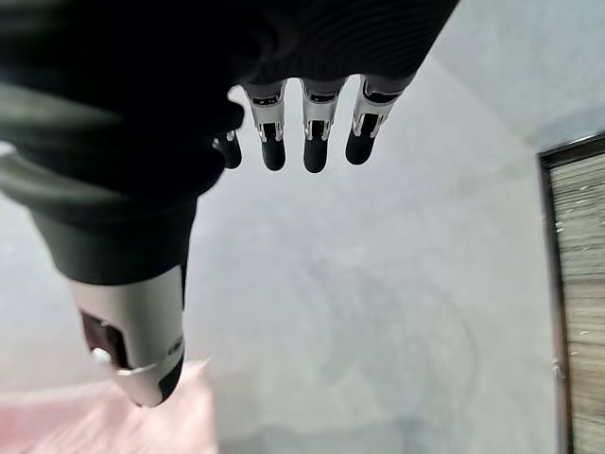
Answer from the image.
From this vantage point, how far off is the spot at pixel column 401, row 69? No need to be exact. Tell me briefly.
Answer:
Roughly 9 cm from the viewpoint.
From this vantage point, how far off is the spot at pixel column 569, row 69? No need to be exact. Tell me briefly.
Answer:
Roughly 46 cm from the viewpoint.
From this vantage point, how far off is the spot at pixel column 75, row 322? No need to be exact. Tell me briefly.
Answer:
Roughly 22 cm from the viewpoint.
